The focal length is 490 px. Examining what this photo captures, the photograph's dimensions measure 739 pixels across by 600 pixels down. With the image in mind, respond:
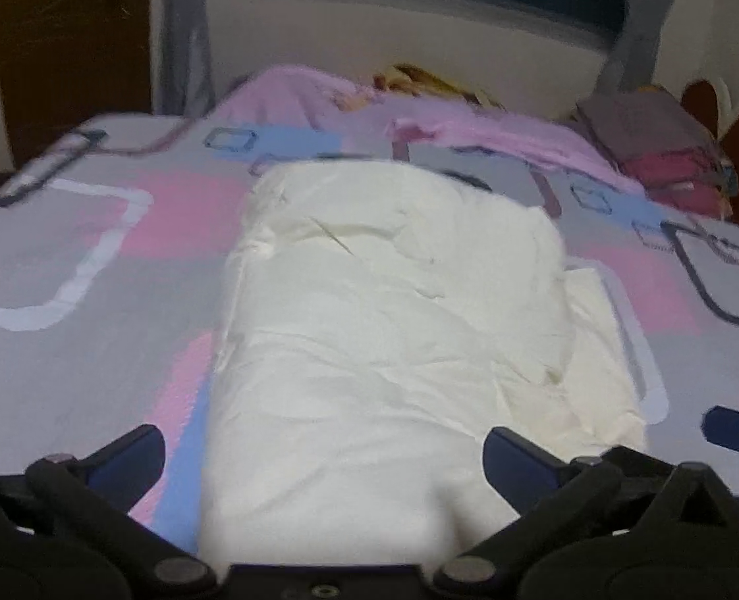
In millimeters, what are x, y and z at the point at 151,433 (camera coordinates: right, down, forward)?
(-60, 37, 123)

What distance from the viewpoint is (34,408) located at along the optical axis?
11.31 inches

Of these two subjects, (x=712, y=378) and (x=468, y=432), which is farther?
(x=712, y=378)

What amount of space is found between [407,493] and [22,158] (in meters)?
2.579

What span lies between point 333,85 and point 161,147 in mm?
696

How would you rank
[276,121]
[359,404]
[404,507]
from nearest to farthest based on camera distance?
[404,507] < [359,404] < [276,121]

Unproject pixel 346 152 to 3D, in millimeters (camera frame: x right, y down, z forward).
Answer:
(-31, -214, 693)

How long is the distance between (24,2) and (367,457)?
240.3cm

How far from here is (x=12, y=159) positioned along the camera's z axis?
1.930 meters

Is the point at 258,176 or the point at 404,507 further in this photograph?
the point at 258,176

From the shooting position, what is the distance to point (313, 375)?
0.778 feet

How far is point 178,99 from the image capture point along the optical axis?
175.3 centimetres

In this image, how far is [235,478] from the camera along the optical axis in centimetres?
20.5

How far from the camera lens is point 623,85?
71.19 inches

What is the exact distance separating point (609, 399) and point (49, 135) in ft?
8.064

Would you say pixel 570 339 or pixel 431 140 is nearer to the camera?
pixel 570 339

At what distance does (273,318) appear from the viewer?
26.1 cm

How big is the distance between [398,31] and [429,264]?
1821 mm

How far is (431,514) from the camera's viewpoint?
0.192 metres

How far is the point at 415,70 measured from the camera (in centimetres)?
165.9

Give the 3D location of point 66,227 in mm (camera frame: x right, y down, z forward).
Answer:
(-322, -81, 451)

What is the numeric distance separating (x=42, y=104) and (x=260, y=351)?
2.318 meters

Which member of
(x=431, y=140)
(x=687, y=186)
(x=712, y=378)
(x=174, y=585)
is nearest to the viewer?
(x=174, y=585)
